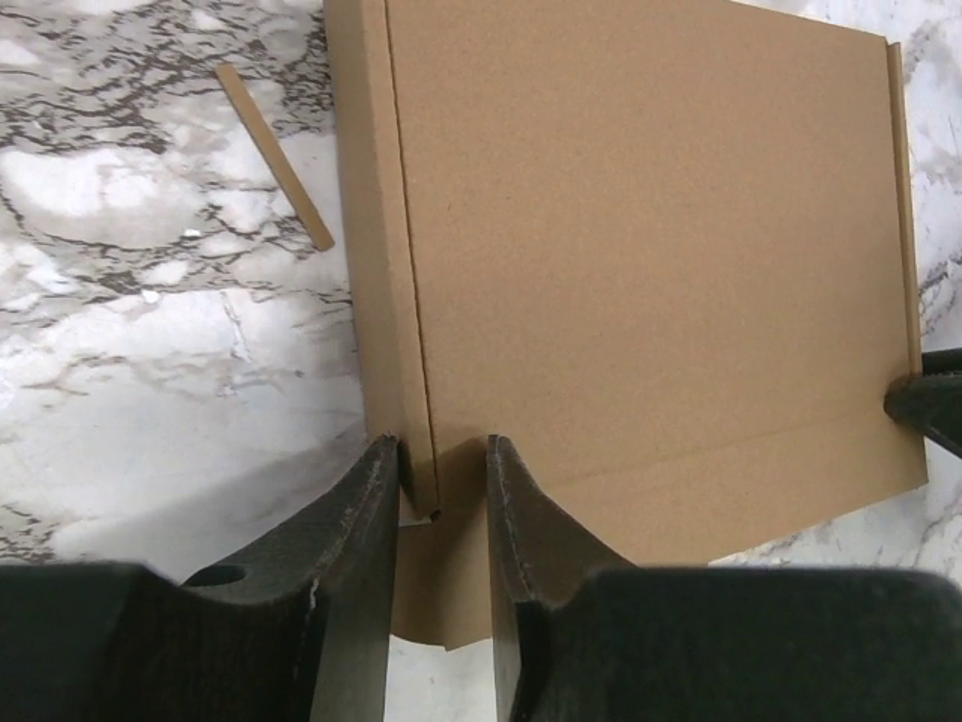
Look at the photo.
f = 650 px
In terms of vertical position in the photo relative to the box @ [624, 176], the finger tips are further down.
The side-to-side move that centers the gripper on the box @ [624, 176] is 47 millimeters right.
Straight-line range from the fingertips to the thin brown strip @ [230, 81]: 103 millimeters.
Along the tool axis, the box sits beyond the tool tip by 64 millimeters.
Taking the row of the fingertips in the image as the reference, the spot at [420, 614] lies below it.
